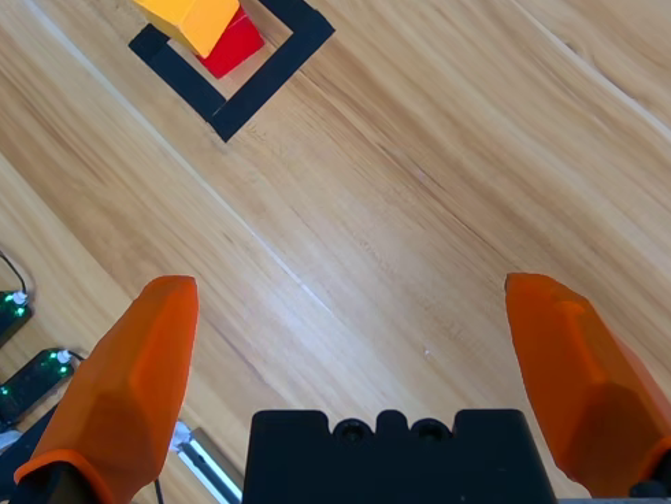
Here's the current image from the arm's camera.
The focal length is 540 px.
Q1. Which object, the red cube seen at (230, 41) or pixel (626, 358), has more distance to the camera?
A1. It's the red cube seen at (230, 41).

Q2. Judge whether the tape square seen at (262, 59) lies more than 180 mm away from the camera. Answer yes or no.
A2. yes

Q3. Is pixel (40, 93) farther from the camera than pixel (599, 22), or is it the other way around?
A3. That's pixel (40, 93).

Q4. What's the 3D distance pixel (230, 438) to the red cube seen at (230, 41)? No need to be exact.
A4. Best guess: 249 mm.

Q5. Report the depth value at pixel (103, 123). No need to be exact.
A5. Maybe 369 mm.

